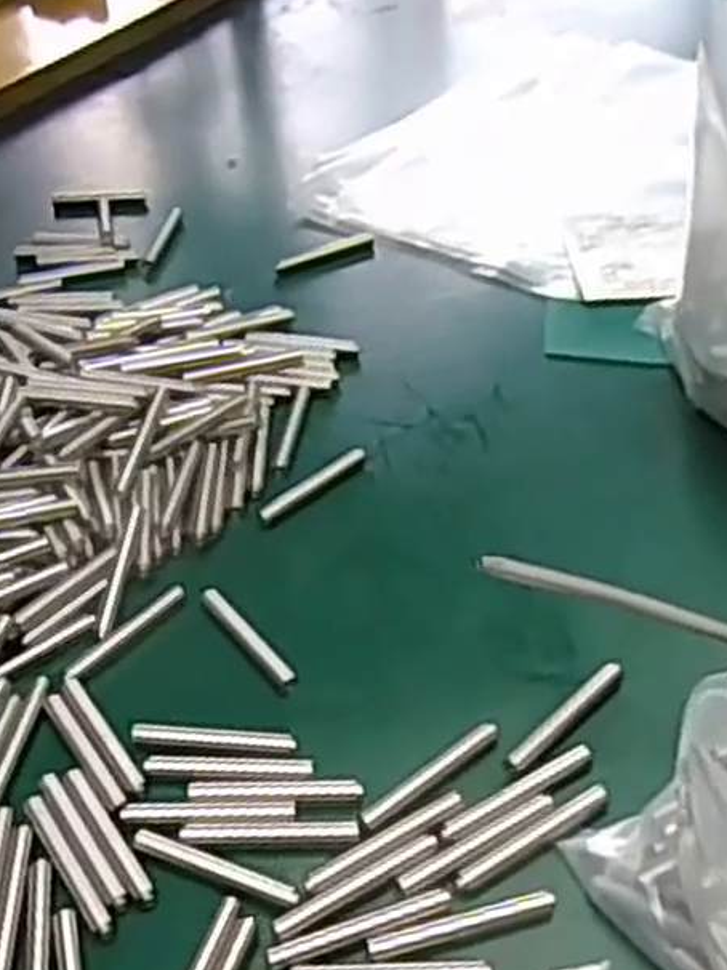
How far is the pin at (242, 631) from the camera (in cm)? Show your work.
Endpoints: (203, 590), (291, 685)
True span ~ 5.0 cm
Apparent span = sqrt((291 - 203)**2 + (685 - 590)**2) = 129 px
Focal length ~ 1280 px
Distance from the camera = focal length * true span / apparent span = 1280 * 5.0 / 129 = 49.6 cm
